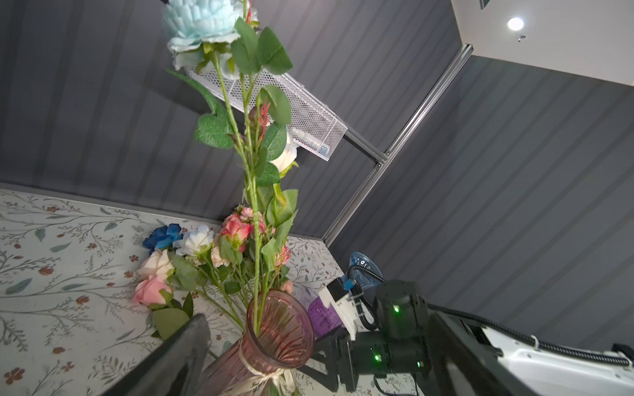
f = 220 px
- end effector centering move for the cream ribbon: Left: 0.042 metres, then down: 0.236 metres
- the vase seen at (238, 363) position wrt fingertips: Left: 0.095 metres, then down: 0.208 metres, then forward: 0.100 metres
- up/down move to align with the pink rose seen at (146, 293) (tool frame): Down: 0.223 metres
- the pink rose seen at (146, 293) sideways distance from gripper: Left: 0.293 metres
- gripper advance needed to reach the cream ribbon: 0.096 metres
